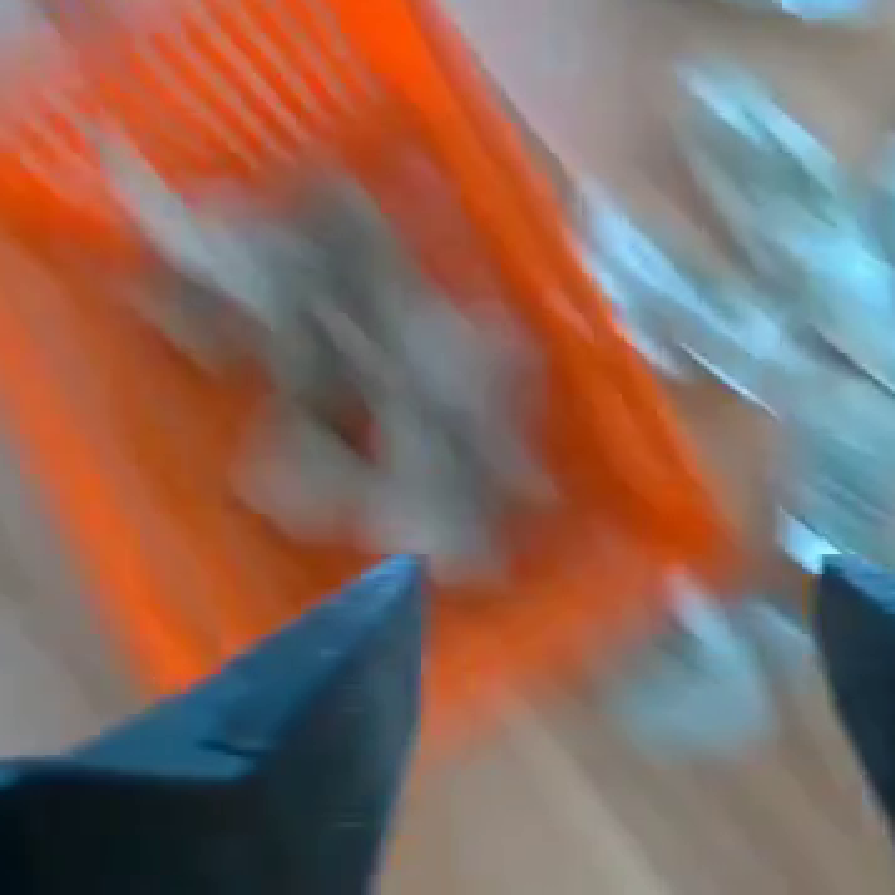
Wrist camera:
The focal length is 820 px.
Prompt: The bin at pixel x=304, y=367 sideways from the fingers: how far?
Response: Left 7.4 centimetres

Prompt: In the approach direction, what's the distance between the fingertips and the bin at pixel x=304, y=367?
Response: 10.3 centimetres

